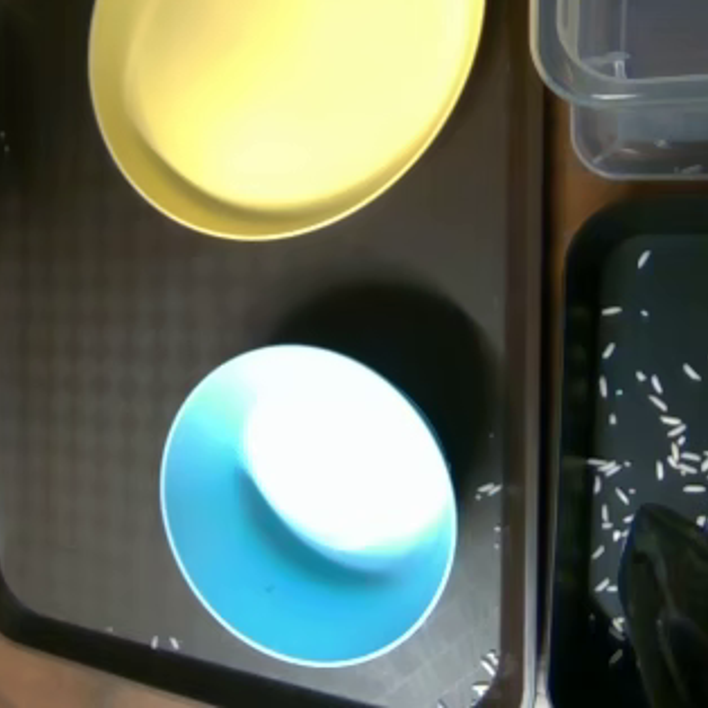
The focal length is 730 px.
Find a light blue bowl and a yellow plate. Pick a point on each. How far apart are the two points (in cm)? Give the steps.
Light blue bowl: at (314, 571), depth ~ 31.5 cm
Yellow plate: at (289, 12), depth ~ 32.6 cm
Offset in the image plane ~ 24.6 cm
Depth offset = 32.6 - 31.5 = 1.1 cm
Distance = sqrt(offset in the image plane**2 + depth offset**2) = sqrt(24.6**2 + 1.1**2) = 24.6 cm
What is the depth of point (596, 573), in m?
0.270
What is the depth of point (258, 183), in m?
0.332
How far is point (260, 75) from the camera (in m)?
0.333
